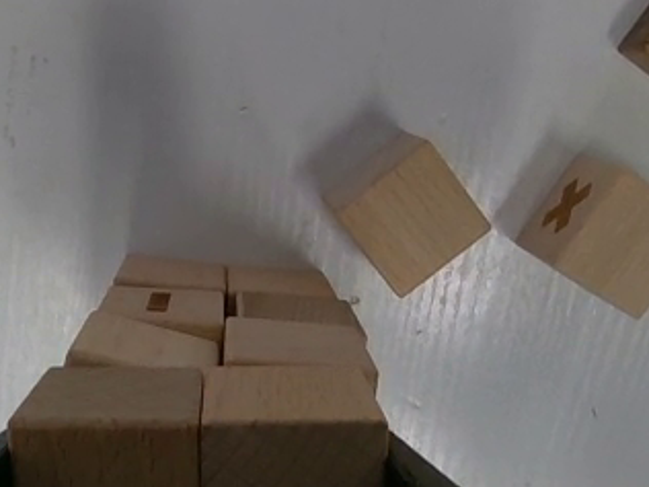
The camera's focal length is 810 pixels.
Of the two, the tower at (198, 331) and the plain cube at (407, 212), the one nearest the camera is the tower.
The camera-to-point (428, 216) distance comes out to 21.1 cm.
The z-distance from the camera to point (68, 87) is 22.3 cm.
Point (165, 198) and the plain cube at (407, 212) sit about 7.0 cm from each other.
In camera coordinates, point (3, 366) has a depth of 23.6 cm.
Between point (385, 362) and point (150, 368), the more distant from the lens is point (385, 362).
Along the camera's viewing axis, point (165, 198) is 23.2 cm out.
